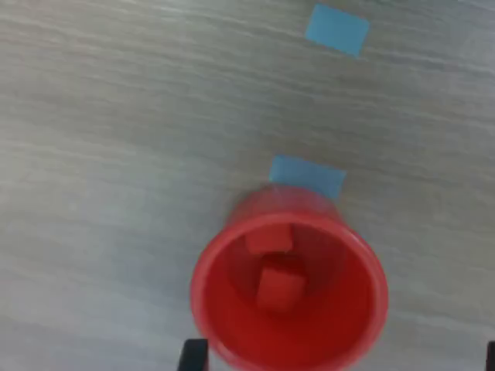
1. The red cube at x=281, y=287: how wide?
2.8 centimetres
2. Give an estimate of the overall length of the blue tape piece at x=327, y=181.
4.3 centimetres
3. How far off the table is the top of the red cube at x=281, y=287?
1.8 centimetres
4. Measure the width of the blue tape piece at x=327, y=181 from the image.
1.6 centimetres
